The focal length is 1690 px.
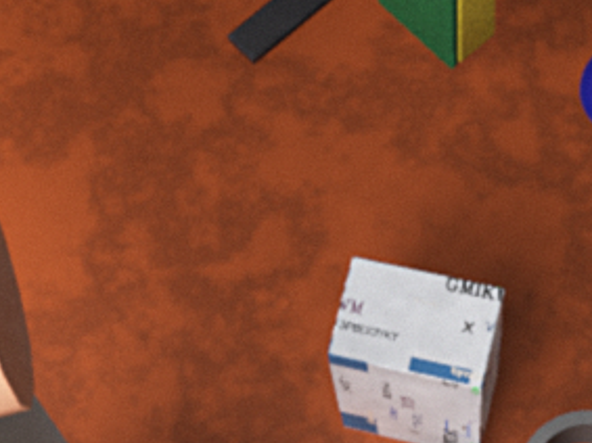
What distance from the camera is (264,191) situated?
4.063 ft

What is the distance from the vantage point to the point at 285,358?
118.8 cm

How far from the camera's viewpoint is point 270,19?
127.9 cm

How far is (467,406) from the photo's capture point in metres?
1.042
